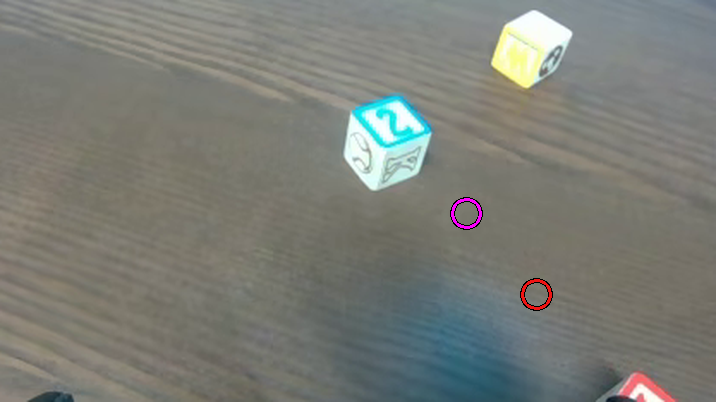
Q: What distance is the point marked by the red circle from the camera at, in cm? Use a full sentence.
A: The point marked by the red circle is at a depth of 25.4 cm.
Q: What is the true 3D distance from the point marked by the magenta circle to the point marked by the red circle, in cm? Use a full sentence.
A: The point marked by the magenta circle and the point marked by the red circle sit about 5.1 cm from each other.
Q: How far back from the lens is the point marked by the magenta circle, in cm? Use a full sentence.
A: From where the picture was taken, the point marked by the magenta circle is about 27.8 cm away.
